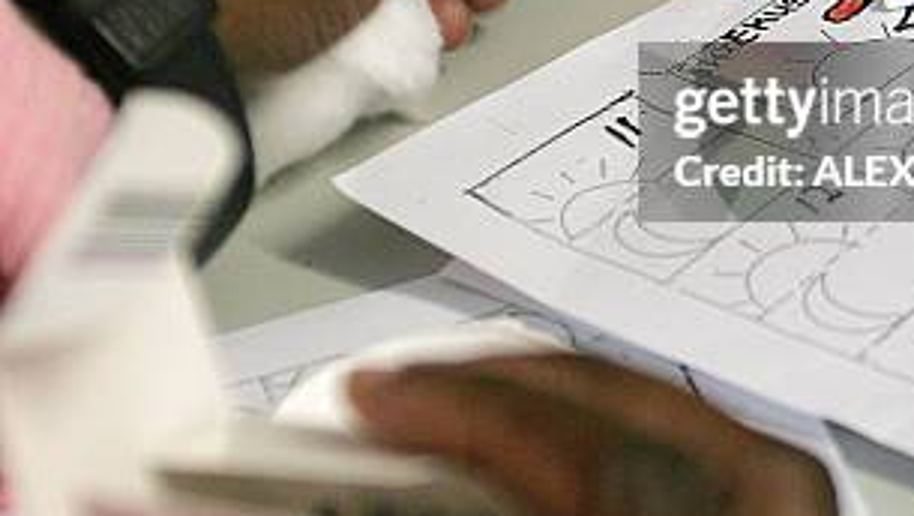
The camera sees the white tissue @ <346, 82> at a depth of 65.1 cm.
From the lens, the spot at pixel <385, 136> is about 65.9 cm away.
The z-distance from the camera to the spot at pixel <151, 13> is 60.7 cm.
